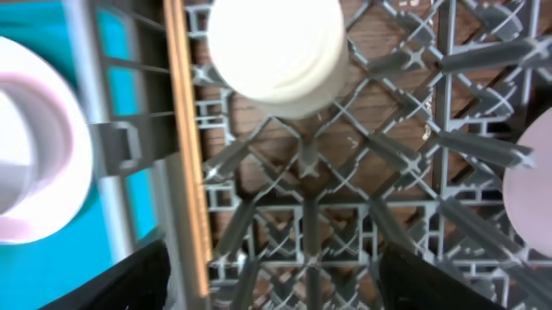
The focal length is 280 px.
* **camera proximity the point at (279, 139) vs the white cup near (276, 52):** the white cup near (276, 52)
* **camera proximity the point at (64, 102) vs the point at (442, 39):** the point at (442, 39)
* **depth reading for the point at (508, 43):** 135mm
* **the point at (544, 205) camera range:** 155mm
